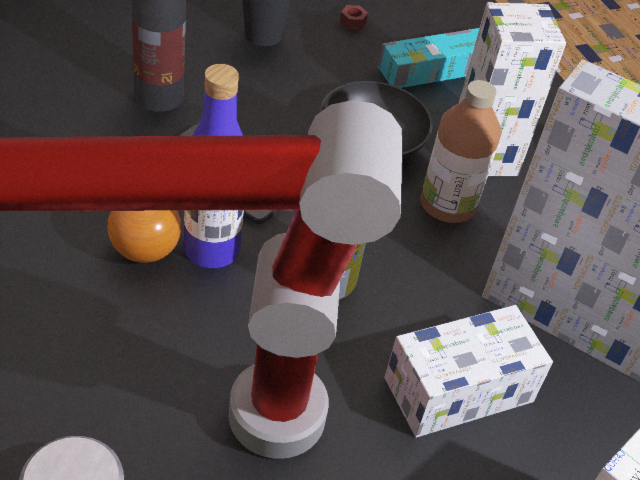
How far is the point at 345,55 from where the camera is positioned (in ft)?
4.342

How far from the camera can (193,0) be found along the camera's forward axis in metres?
1.367

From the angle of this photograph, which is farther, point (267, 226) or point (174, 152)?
point (267, 226)

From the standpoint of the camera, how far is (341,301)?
1040 millimetres

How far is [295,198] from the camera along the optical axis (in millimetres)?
687

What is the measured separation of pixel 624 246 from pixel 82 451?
0.514 metres

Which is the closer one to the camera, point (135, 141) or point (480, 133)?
point (135, 141)

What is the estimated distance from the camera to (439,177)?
110.0 cm

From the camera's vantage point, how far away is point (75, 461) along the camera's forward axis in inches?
33.22

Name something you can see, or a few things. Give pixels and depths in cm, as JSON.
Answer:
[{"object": "box", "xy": [427, 58], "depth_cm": 127.4}]

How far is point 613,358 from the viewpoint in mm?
1014

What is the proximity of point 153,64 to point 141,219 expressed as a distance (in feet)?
0.788

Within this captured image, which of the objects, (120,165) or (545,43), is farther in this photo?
(545,43)

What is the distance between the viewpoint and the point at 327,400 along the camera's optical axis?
918 mm

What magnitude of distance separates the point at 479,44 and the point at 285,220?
291 millimetres

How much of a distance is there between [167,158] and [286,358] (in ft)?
0.720

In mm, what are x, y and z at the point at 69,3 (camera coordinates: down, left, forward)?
(-312, 331, 1330)

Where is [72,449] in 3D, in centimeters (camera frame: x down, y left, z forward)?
(17.7, 20.9, 85.1)
